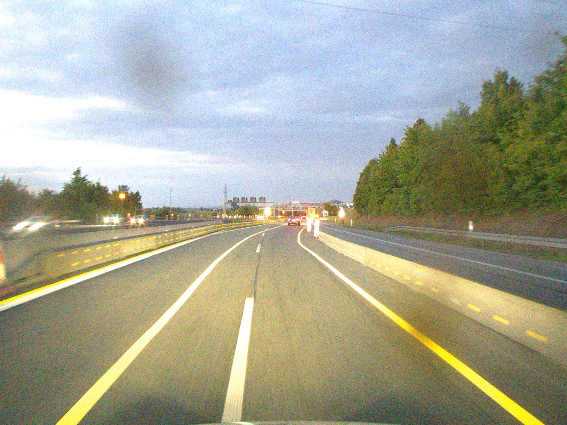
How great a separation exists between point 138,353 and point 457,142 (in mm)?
51239

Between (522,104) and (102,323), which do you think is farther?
(522,104)

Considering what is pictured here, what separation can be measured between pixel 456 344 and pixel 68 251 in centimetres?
982

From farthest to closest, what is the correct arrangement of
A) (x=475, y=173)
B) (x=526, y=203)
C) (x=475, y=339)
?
(x=475, y=173) → (x=526, y=203) → (x=475, y=339)

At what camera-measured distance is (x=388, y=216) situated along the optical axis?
257 ft

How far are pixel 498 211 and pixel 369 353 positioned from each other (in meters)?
37.5

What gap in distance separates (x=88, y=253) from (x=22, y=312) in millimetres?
6817

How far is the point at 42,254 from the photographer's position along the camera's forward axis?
13.7m

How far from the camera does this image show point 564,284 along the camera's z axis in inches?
531

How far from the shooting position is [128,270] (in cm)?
1509

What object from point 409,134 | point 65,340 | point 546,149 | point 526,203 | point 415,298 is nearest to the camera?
point 65,340

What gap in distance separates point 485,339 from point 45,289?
26.9ft

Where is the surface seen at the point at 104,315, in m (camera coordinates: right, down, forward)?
(-2.65, 1.45, 8.41)

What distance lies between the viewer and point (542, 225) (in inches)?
1283

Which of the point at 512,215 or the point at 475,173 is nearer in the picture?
the point at 512,215

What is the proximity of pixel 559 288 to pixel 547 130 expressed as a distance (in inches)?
866

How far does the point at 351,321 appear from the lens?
8.26m

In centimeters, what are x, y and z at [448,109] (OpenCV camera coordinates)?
(1726, -1020, 6001)

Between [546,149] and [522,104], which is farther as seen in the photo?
[522,104]

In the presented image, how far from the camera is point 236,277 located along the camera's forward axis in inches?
548

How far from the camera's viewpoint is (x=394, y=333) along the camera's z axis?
7.52m

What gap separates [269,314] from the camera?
8.78m

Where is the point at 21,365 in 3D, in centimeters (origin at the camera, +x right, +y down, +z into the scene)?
(-260, 145, 564)
